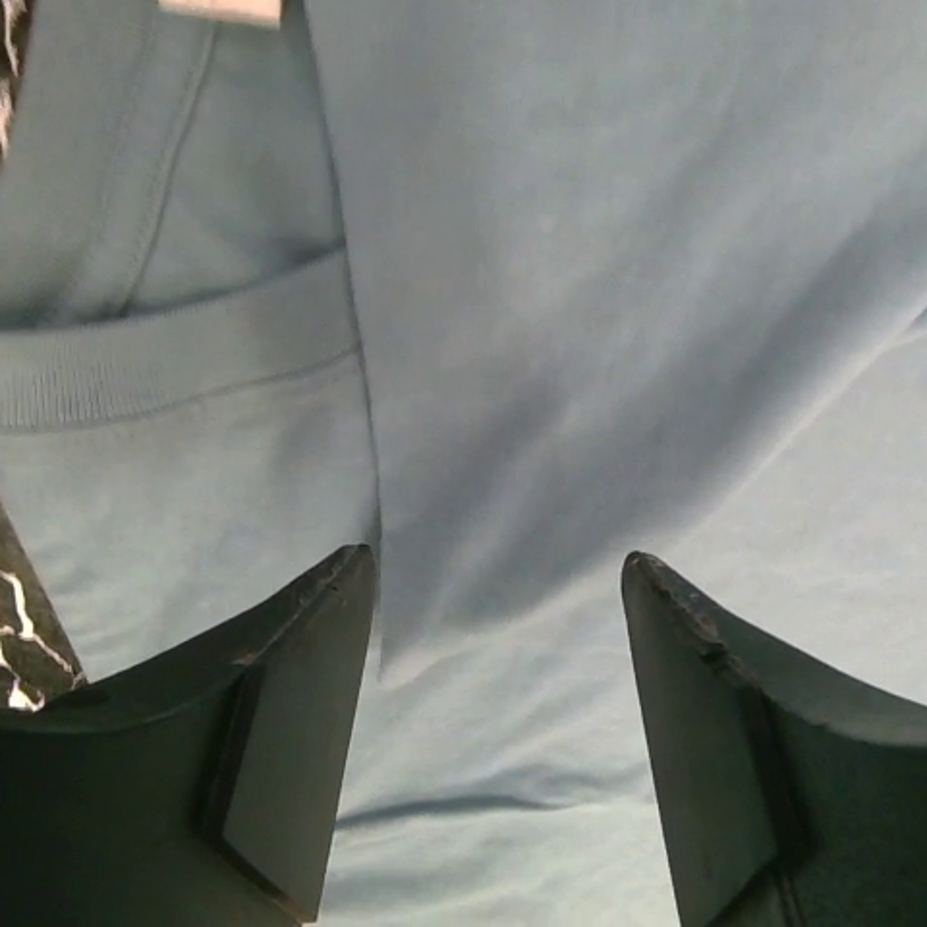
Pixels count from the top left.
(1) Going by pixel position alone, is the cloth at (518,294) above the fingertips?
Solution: Yes.
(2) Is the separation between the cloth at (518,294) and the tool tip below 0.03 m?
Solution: No.
